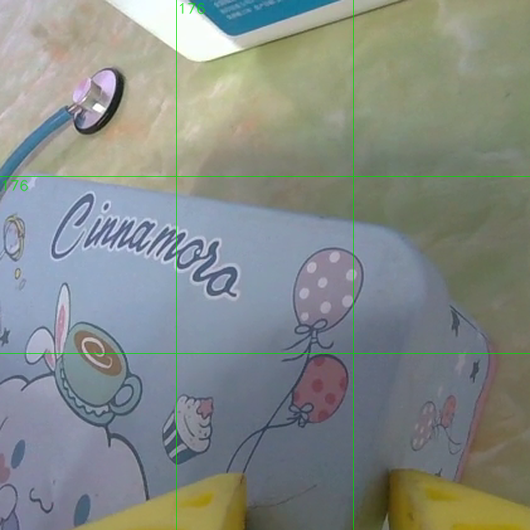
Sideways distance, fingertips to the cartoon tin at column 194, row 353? left by 1.1 inches
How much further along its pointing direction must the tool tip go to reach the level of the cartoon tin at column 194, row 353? 1.1 inches
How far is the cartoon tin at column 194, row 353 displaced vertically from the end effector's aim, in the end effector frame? up by 0.6 inches
